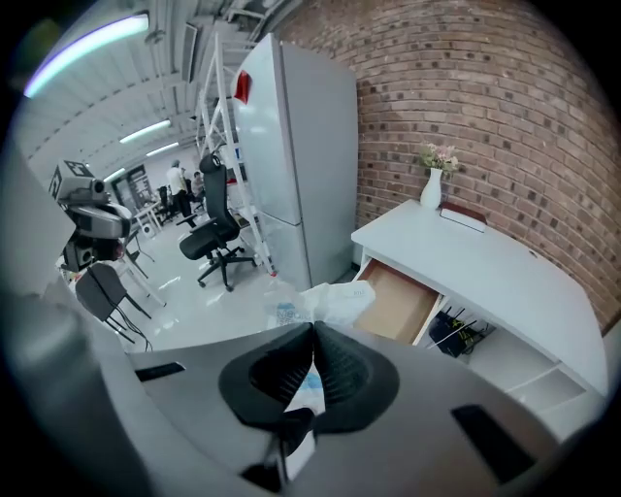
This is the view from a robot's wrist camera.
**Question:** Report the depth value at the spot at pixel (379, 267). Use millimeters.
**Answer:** 658 millimeters

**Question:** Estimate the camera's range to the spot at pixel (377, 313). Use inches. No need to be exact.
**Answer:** 22 inches

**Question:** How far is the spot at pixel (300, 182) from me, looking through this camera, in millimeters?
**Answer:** 672 millimeters

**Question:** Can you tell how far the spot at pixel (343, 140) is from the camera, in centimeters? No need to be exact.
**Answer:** 75 centimeters

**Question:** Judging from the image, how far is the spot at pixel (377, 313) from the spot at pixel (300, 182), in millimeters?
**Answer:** 675 millimeters

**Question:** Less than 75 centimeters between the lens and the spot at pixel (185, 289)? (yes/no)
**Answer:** no

